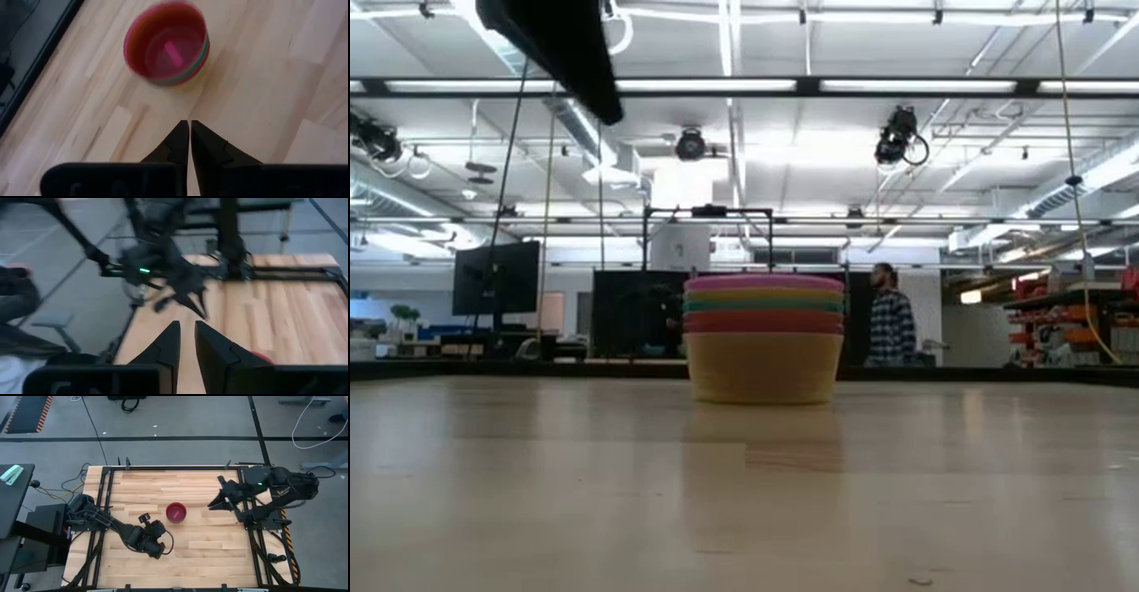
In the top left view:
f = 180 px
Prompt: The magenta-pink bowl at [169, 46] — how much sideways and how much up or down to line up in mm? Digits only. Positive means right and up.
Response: [-20, 39]

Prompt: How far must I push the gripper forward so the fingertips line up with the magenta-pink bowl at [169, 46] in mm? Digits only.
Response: 196

